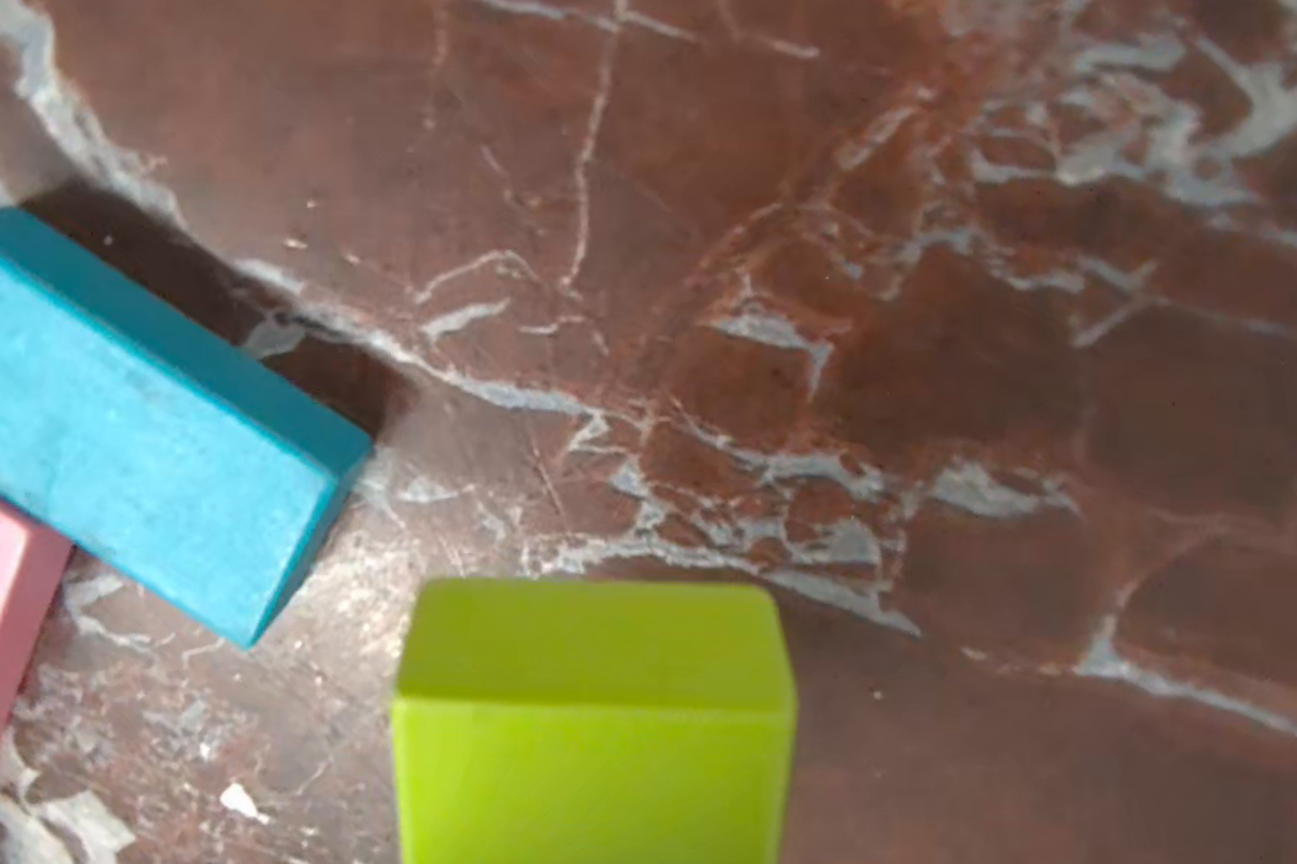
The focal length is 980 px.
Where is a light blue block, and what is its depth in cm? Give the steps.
Location: (141, 439)
Edge pixels: (42, 522), (178, 313)
Span in pixels = sqrt((178 - 42)**2 + (522 - 313)**2) = 249 px
Actual span ~ 3.2 cm
Depth = focal length * actual span / span in pixels = 980 * 3.2 / 249 = 12.6 cm
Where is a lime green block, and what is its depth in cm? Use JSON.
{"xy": [597, 706], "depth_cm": 7.2}
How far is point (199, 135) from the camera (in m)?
0.133
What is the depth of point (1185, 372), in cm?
12.3
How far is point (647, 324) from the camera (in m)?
0.131
